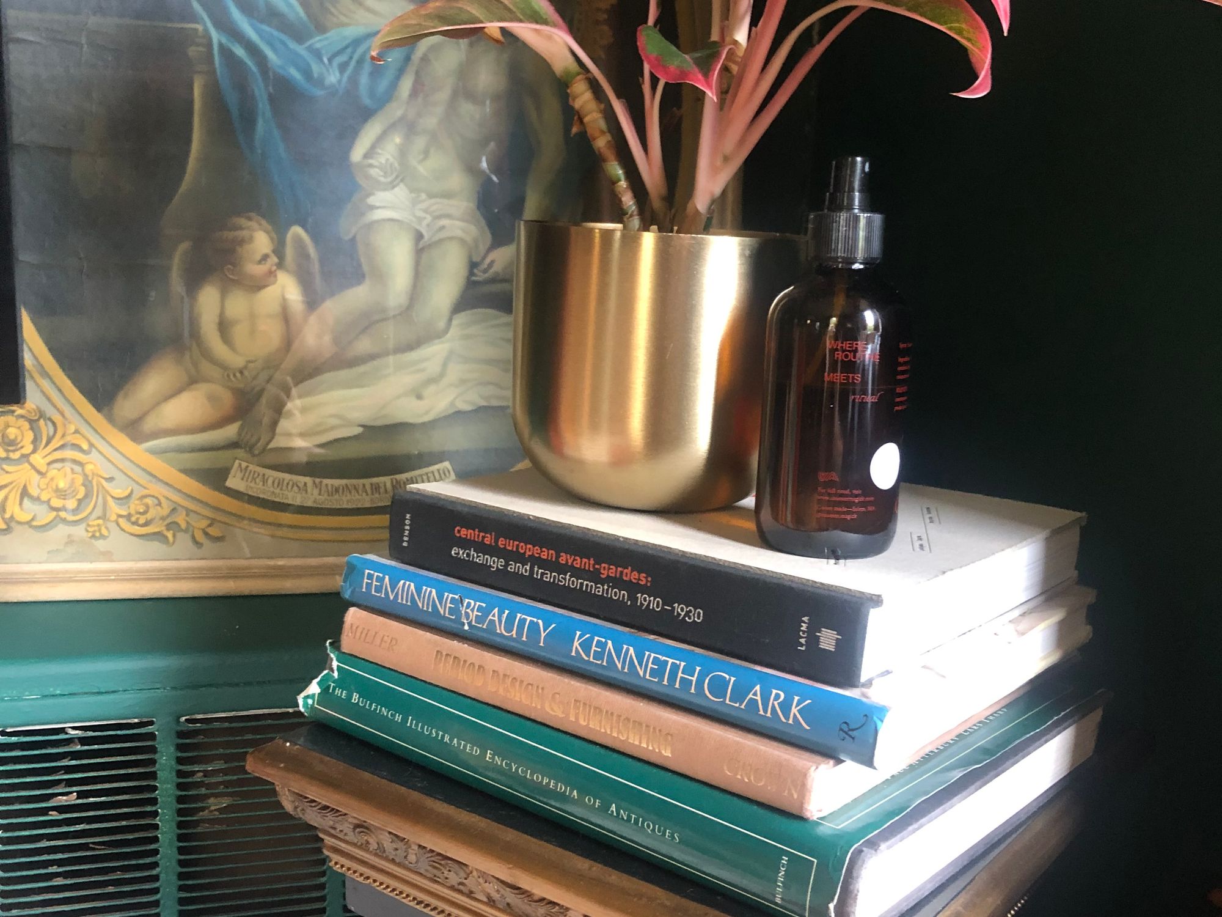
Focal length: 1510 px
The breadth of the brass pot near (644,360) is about 12.4 cm.
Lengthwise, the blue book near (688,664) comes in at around 27.7 cm.
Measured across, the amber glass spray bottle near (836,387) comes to 5.9 cm.
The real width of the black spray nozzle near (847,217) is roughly 3.0 cm.
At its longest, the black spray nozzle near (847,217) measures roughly 4.5 cm.
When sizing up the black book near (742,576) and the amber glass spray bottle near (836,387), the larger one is the black book.
